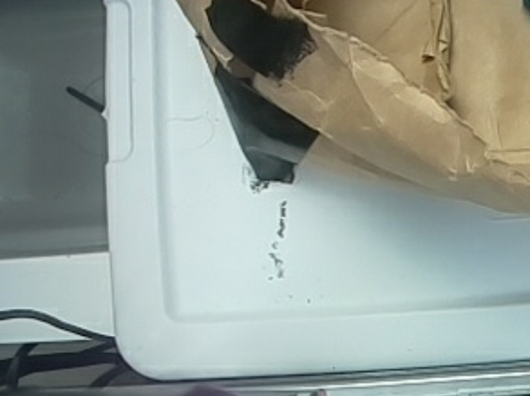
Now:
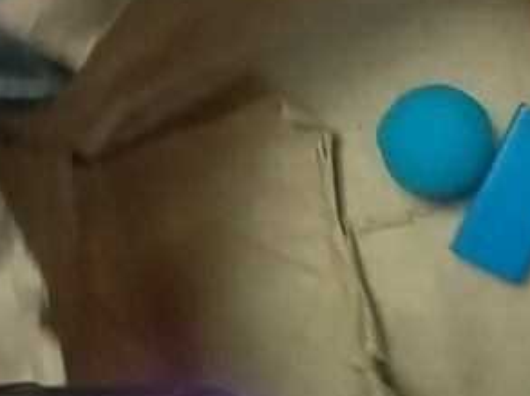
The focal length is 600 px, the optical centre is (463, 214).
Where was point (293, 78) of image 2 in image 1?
out of view
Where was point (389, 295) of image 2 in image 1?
[463, 24]
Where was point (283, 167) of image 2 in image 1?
out of view
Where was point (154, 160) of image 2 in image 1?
out of view
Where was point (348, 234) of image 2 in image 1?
out of view
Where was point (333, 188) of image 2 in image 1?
out of view
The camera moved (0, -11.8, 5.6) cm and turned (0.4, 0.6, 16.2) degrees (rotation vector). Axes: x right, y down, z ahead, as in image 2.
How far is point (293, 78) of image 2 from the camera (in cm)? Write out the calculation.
Match in image 1: out of view, so can't triangulate
Depth by eye ≈ 23.7 cm
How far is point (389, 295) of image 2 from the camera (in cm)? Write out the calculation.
Match in image 1: (463, 24)
Lens distortion: small
Without the rotation = (463, 24) rotated by (-0.4, -0.6, -16.2) degrees = (404, 37)
Shift in y = 37 - 295 = -258 px
Pixels from centre = 37 - 214 = -177 px
Depth = (focal length × move down - pixels from centre × move ahead) / shift = (600 × (-11.8) - (-177) × 5.6) / (-258) = (-7080 - (-991.2)) / (-258) = -6088.8 / (-258) = 23.6 cm
